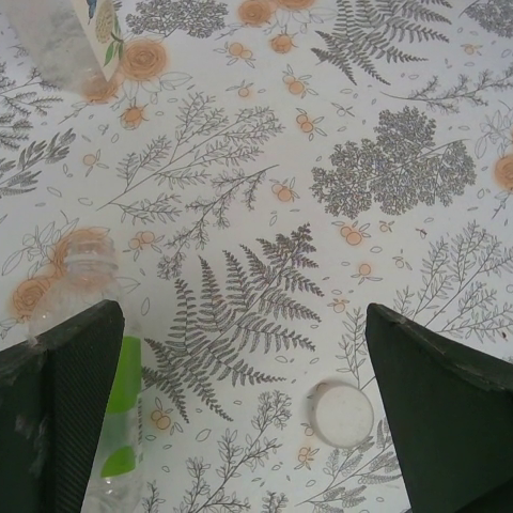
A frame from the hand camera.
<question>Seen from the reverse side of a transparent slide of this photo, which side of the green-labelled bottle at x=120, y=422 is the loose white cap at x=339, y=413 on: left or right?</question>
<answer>left</answer>
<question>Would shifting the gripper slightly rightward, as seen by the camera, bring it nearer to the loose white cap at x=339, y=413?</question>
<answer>yes</answer>
